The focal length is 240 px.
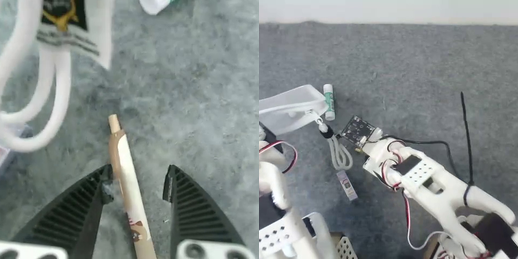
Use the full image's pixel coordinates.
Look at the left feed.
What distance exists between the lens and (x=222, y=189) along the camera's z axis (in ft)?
0.542

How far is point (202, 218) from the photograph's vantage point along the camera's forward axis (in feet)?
0.298

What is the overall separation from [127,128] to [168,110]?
0.104 ft

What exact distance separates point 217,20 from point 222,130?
0.087 metres

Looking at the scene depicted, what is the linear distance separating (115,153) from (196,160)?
5.7 centimetres

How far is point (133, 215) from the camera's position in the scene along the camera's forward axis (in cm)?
14.9

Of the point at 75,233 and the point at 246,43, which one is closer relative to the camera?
the point at 75,233

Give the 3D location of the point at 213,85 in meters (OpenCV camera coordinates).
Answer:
(0.062, -0.033, 0.178)

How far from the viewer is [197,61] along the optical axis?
18.0 centimetres

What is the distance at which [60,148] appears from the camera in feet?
0.502

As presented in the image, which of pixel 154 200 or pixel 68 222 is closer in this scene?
pixel 68 222

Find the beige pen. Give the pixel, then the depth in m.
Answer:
(124, 162), 0.152 m

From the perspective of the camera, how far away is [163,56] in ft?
0.578

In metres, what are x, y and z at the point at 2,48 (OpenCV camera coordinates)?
(-0.082, -0.052, 0.159)

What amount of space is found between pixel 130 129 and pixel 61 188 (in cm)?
5.6

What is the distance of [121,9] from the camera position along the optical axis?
0.178 meters

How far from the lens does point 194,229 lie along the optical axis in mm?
85

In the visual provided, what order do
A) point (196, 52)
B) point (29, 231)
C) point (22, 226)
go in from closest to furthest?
point (29, 231), point (22, 226), point (196, 52)
